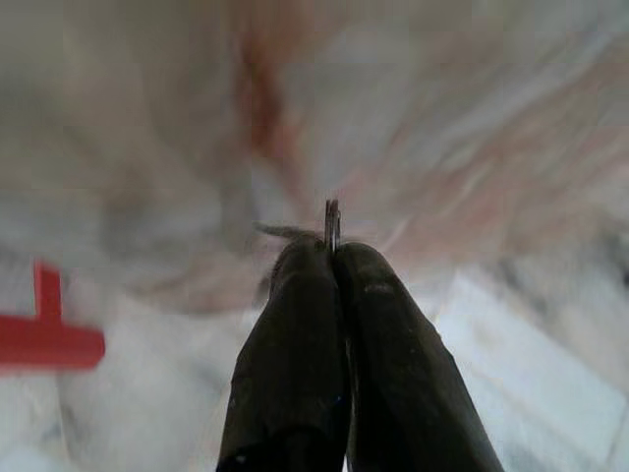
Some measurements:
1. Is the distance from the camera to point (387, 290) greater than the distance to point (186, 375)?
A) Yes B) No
B
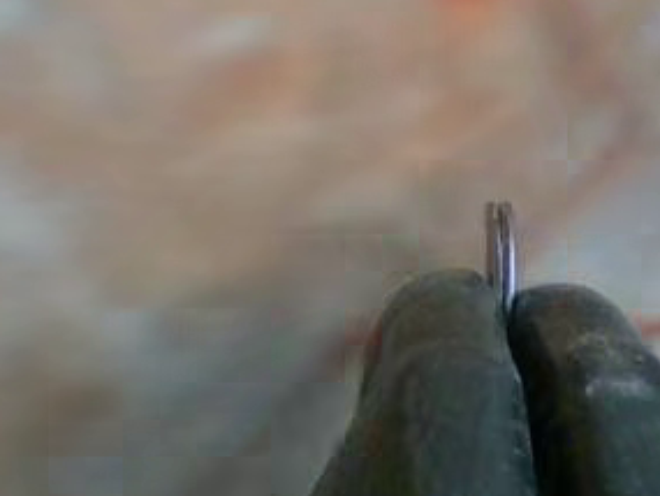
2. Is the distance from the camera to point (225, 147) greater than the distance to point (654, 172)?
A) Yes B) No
B
